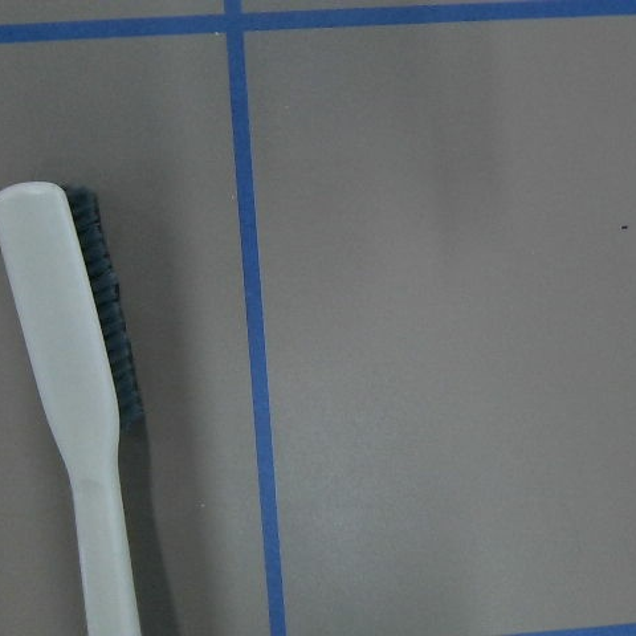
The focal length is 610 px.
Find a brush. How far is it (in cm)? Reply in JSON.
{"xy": [64, 281], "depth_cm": 31.6}
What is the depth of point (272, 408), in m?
0.38
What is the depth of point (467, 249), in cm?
37.5
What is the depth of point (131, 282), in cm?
36.8
